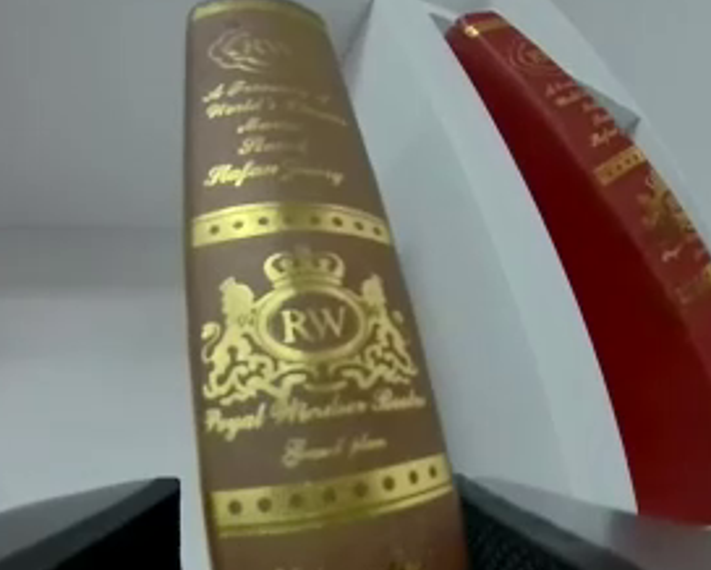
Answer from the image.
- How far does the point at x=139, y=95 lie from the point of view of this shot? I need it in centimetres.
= 20.2
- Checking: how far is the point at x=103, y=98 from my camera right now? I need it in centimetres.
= 19.4
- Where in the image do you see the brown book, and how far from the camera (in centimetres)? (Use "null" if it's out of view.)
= x=304, y=409, 6.1 cm
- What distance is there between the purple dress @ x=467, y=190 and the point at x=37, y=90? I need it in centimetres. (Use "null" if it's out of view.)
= null
